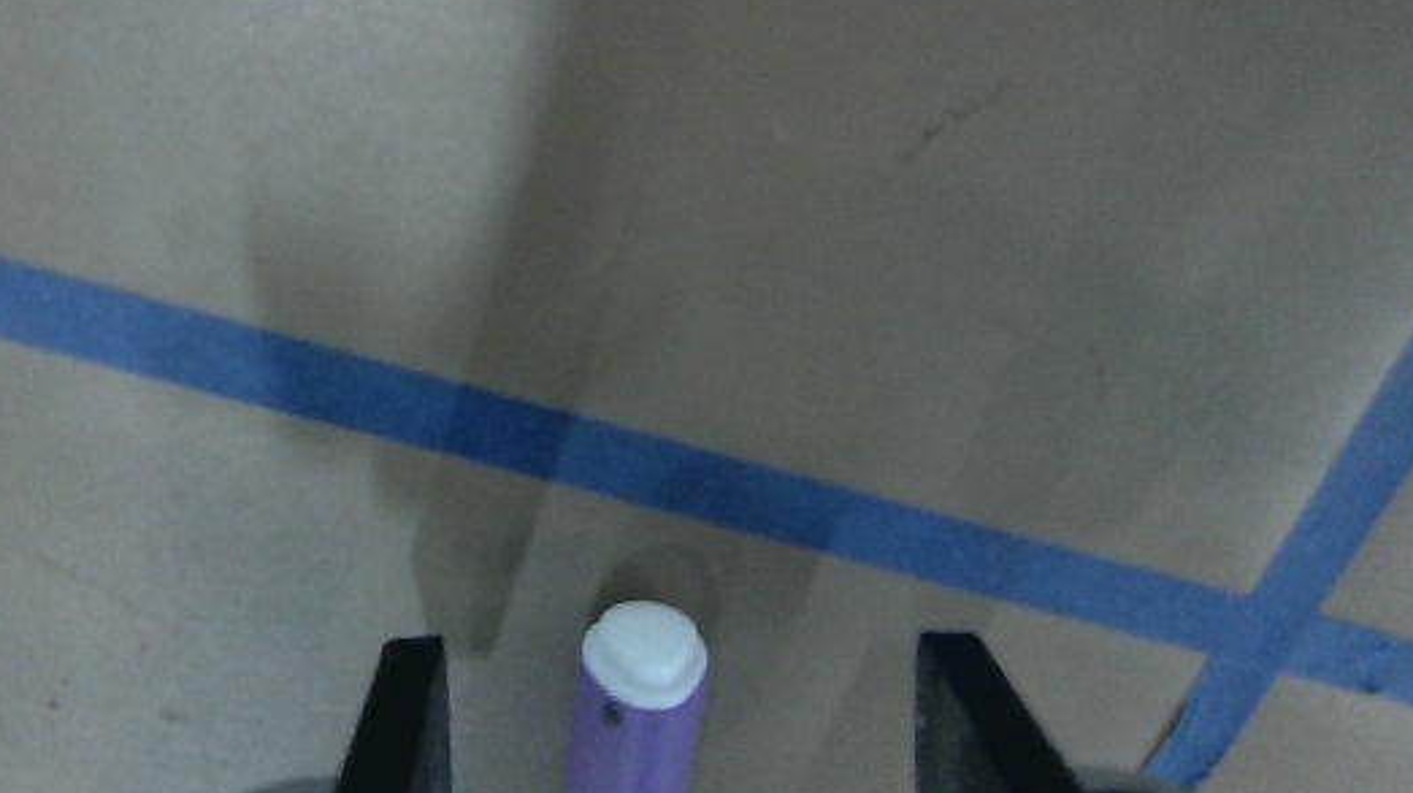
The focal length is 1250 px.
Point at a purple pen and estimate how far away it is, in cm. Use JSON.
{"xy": [642, 656], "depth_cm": 15.1}
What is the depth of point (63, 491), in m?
0.150
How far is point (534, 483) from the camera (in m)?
0.152
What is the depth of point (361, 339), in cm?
14.3
